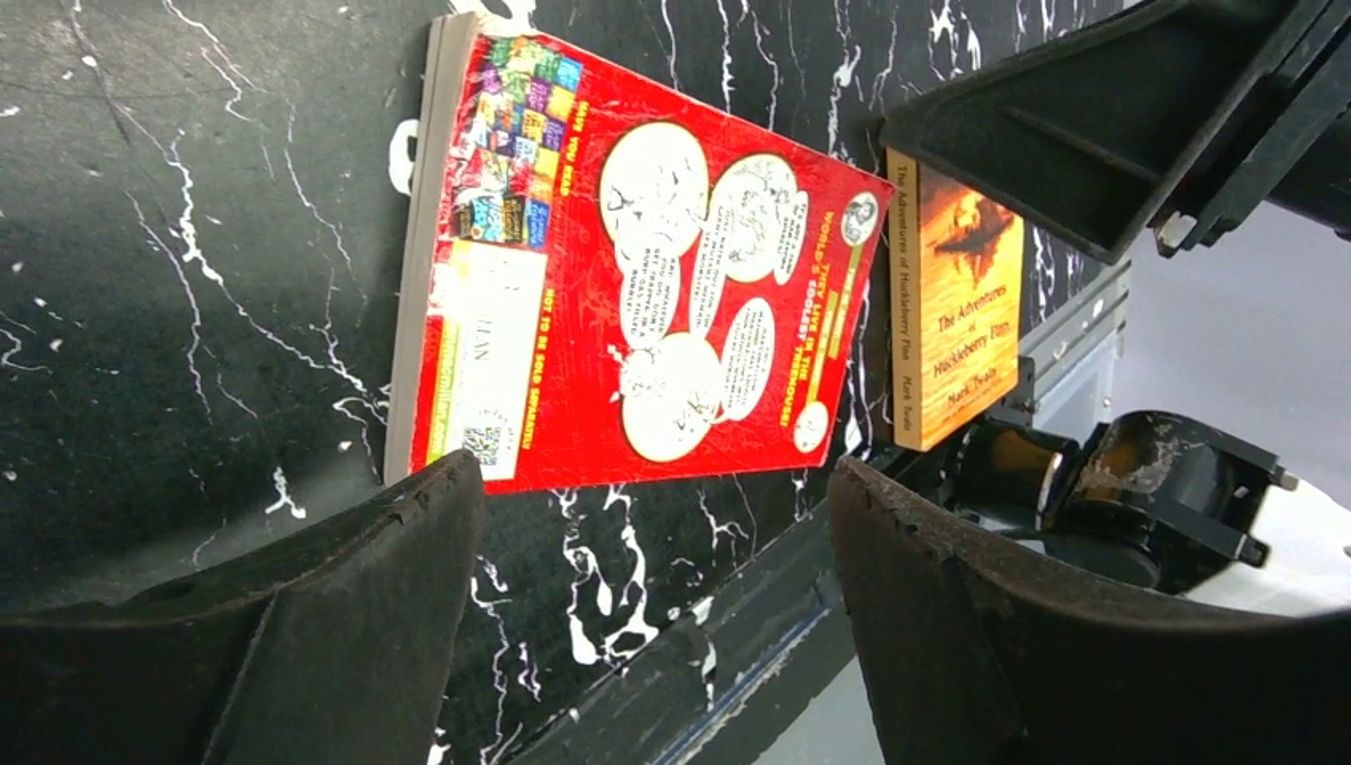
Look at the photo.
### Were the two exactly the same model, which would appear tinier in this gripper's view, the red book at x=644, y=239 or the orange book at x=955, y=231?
the orange book

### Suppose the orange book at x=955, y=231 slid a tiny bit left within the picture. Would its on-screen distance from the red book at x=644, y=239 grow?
no

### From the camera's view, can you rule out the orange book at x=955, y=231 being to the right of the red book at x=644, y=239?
no

